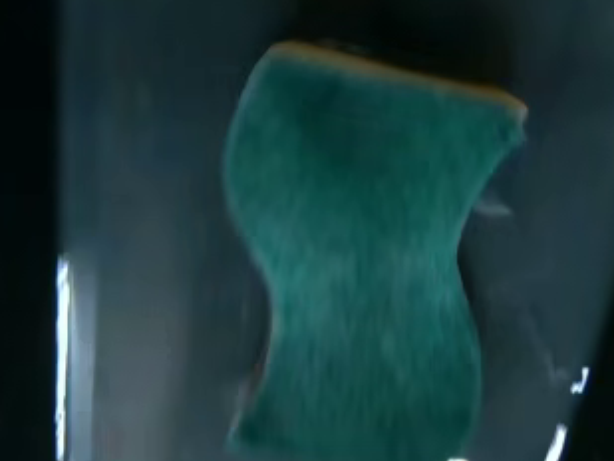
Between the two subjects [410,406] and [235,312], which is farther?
[235,312]

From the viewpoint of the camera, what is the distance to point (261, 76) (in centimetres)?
16.1

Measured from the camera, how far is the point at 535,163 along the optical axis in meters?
0.182

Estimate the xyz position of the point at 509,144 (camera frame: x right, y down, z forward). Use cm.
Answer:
(5.0, -2.2, 15.6)

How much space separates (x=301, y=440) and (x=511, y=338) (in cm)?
7.4

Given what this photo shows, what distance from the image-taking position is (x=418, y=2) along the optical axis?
0.175m

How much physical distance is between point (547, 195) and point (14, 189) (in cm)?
14.7

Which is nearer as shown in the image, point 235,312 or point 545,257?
point 545,257

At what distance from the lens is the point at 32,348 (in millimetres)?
212

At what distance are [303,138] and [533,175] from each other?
2.76 inches

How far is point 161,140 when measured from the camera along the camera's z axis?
0.198m

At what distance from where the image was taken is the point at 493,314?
199 millimetres

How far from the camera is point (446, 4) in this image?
0.571ft

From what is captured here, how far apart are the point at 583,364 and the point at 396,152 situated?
101 mm

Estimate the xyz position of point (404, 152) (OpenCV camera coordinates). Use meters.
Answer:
(0.024, -0.019, 0.159)

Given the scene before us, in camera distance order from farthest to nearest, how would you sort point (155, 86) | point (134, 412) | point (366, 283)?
point (134, 412), point (155, 86), point (366, 283)

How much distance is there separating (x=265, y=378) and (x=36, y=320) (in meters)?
0.073

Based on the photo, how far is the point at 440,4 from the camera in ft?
0.572

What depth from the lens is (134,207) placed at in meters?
0.206

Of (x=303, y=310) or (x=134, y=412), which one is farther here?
(x=134, y=412)

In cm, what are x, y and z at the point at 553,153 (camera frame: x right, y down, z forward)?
(7.2, -2.3, 18.1)

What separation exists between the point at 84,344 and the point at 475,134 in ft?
0.471

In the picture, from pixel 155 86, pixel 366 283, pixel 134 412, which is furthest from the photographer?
pixel 134 412
